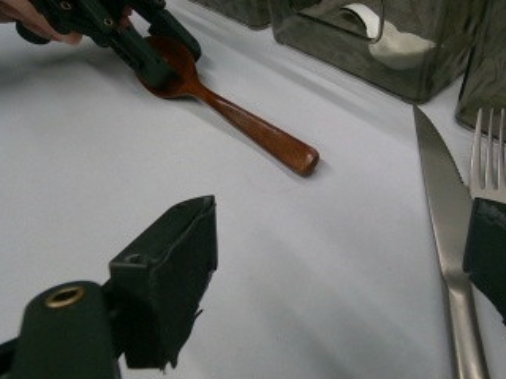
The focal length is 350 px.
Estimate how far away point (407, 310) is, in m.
0.133
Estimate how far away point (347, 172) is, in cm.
18.4
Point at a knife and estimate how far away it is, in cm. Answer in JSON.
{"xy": [448, 193], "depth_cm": 16.6}
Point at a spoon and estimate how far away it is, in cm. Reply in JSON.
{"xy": [399, 49], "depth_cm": 20.0}
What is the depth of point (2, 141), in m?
0.232
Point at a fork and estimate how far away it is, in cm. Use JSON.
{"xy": [498, 188], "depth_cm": 16.4}
